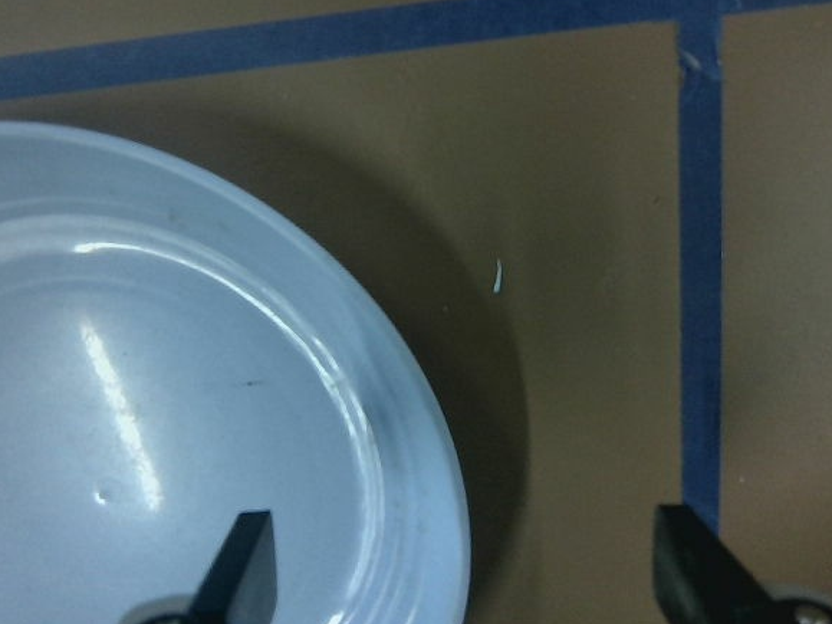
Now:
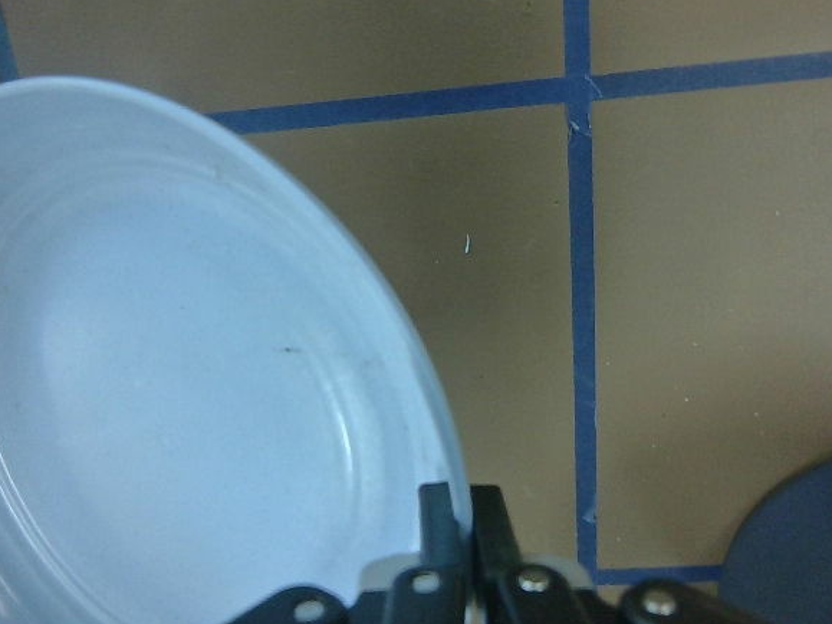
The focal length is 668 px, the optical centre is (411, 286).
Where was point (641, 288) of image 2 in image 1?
[801, 351]
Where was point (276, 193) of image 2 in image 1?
moved
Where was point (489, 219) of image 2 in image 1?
[536, 232]
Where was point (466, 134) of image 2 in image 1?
[496, 79]
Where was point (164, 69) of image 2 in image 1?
out of view
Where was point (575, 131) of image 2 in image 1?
[693, 71]
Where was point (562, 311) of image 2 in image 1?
[662, 392]
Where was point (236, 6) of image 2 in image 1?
out of view
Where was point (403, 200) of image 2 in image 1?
[383, 200]
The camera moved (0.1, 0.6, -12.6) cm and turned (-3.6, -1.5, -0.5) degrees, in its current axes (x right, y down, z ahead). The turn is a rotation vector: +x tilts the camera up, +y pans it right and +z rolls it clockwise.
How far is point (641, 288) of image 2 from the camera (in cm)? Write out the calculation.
Match in image 1: (801, 351)
Lens distortion: small
With the camera's turn undone = (801, 351) rotated by (3.6, 1.5, 0.5) degrees = (823, 313)
Disparity in x = 823 − 641 = 182 px
Pixels from centre = 823 − 411 = 412 px
Depth = (focal length × move right − pixels from centre × move ahead) ÷ disparity = (668 × 0.1 − 412 × (-12.6)) ÷ 182 = (66.8 − (-5191.2)) ÷ 182 = 5258 ÷ 182 = 28.9 cm
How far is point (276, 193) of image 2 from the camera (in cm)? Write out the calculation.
Match in image 1: it moved, so can't triangulate
Estimated depth ≈ 14.2 cm
